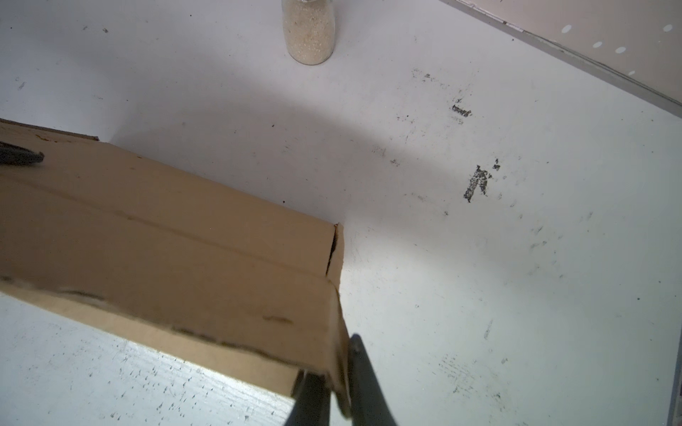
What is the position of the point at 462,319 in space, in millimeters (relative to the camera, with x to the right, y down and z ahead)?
(137, 116, 268)

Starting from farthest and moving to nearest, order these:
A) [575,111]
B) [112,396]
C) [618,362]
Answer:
[575,111] > [618,362] > [112,396]

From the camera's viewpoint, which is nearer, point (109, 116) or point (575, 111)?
point (109, 116)

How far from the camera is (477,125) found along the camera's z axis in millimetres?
313

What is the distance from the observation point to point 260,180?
0.280 metres

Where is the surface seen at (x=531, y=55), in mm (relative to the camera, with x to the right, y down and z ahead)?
(271, -204, 338)

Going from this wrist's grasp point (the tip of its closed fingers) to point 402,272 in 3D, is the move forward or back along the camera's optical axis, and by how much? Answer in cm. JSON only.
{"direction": "forward", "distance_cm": 17.9}

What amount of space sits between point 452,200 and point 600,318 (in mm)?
214

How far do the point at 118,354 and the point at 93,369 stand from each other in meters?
0.024

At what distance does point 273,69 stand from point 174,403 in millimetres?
362

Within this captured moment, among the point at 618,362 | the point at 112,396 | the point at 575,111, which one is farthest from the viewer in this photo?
the point at 575,111

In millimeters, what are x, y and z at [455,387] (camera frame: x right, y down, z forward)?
(124, 178, 256)

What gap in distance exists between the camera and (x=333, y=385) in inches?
2.73

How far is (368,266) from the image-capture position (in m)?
0.272

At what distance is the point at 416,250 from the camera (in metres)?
0.279

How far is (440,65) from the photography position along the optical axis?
32.5 centimetres

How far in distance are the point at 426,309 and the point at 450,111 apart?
234mm

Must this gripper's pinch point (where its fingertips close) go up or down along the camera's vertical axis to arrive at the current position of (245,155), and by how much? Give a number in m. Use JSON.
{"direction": "up", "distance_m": 0.110}

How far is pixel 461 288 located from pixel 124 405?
363mm

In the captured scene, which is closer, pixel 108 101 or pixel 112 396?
pixel 112 396

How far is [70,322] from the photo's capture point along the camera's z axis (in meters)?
0.241

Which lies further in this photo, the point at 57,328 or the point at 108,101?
the point at 108,101

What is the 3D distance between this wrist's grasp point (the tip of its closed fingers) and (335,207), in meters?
0.193

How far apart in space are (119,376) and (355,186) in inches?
11.87

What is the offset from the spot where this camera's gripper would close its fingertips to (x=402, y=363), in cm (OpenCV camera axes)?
(6.8, 10.4, 16.2)

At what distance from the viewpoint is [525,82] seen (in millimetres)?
330

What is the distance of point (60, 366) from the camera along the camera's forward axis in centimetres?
23.4
